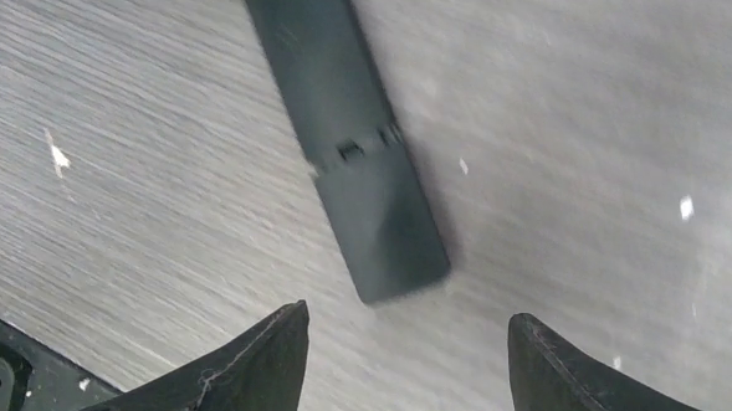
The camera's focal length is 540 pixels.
[request] How far off are the gripper fingertips from the remote control, in mm?
[reply] 91
